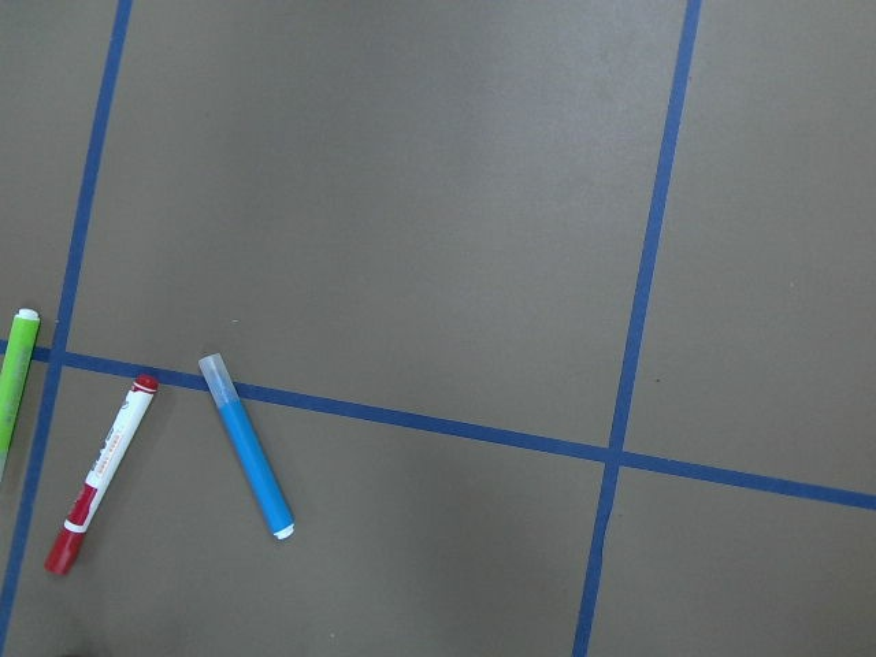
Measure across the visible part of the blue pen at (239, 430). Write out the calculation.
Actual span ≈ 13.4 cm
Edges: (207, 356), (287, 536)
Span in the image = √((287 - 207)² + (536 - 356)²) = 197 px
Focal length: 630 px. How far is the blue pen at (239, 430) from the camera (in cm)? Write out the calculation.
Distance from the camera = focal length × actual span / span in the image = 630 × 13.4 / 197 = 42.9 cm
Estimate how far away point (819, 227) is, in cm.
44.3
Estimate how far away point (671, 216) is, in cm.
44.4
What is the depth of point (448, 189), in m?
0.446
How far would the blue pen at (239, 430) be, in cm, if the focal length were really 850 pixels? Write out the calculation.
Distance from the camera = focal length × actual span / span in the image = 850 × 13.4 / 197 = 57.8 cm
